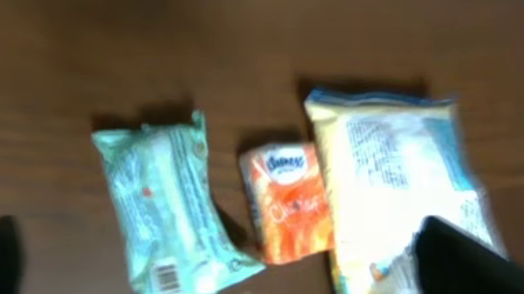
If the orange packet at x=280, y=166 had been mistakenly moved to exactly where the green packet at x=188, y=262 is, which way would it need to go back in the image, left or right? right
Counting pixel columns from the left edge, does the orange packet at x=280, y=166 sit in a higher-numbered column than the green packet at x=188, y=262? yes
